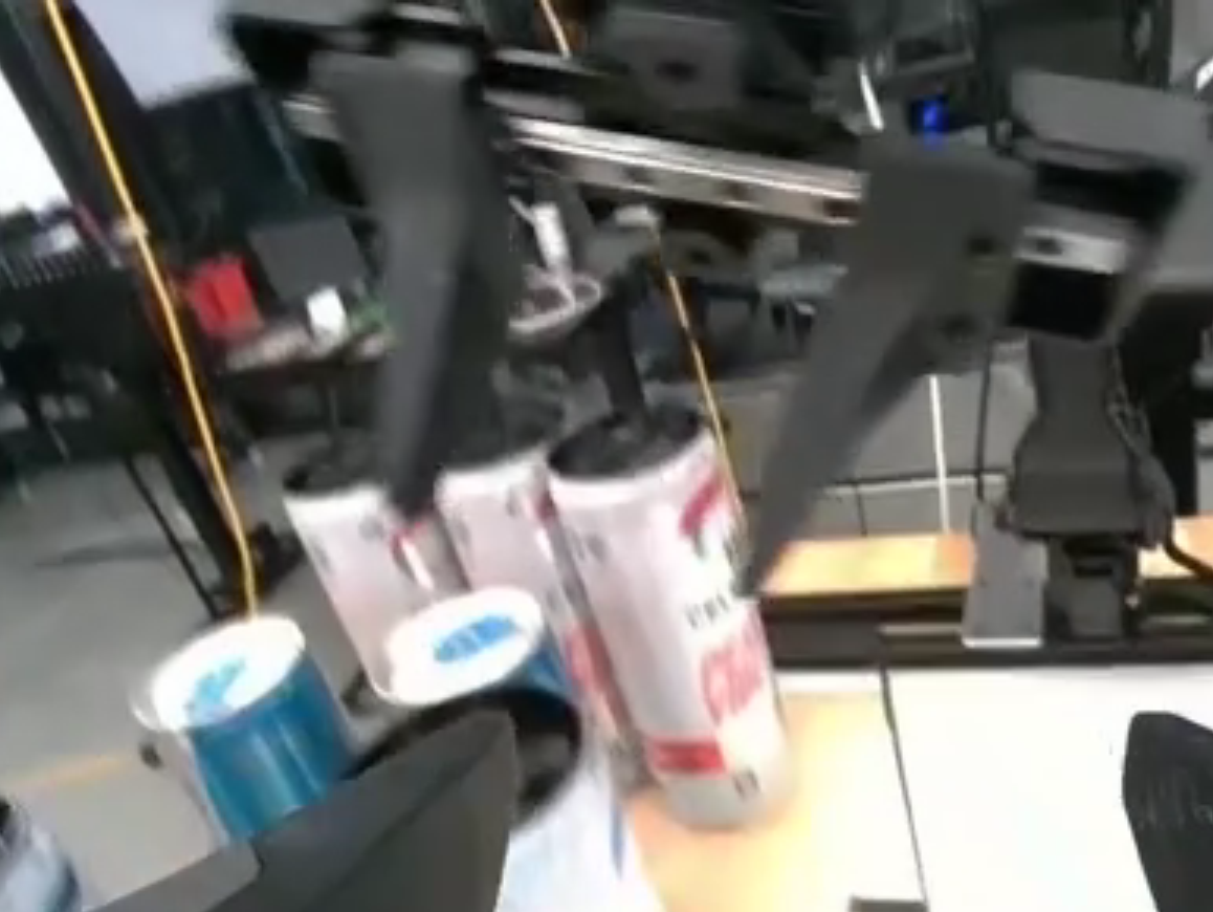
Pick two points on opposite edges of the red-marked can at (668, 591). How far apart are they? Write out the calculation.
Real size ≈ 15.9 cm
Edges: (620, 410), (732, 826)
Apparent size = √((732 − 620)² + (826 − 410)²) = 431 px
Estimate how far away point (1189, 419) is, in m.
0.839
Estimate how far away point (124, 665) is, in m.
2.650
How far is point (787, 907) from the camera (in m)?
0.352
